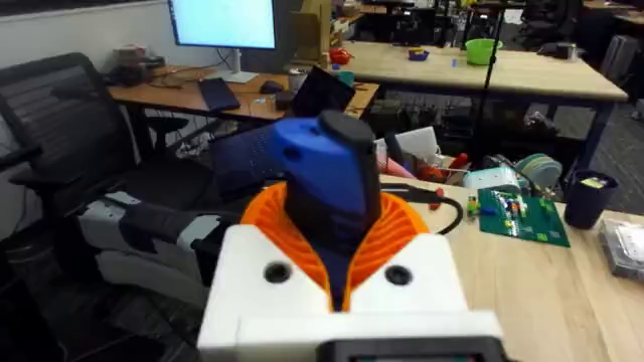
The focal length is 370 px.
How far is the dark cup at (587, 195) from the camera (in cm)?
74.6
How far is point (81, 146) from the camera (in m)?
1.683
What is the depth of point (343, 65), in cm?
230.8
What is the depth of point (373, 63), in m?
2.369
